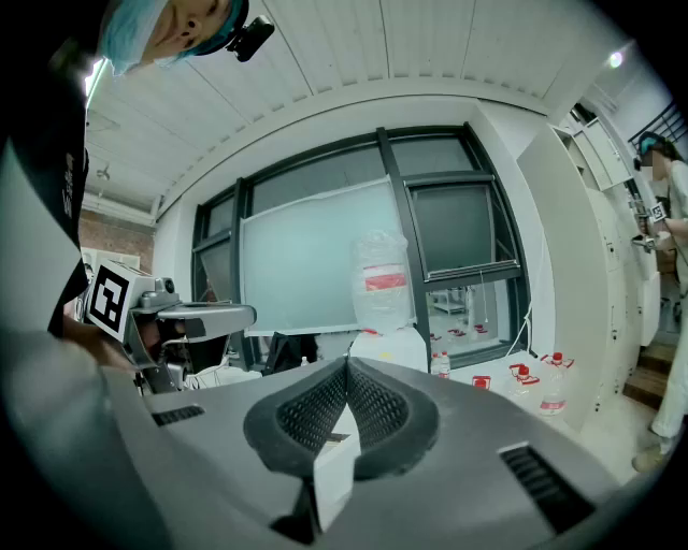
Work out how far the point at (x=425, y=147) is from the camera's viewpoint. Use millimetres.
About 1398 millimetres.

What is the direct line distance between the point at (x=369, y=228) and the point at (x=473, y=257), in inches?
About 39.0 inches.

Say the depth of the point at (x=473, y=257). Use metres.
About 1.252 metres.

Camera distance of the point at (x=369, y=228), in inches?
About 53.7 inches.

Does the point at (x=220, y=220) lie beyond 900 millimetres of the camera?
Yes.

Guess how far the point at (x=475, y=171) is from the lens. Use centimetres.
About 109.5 centimetres.

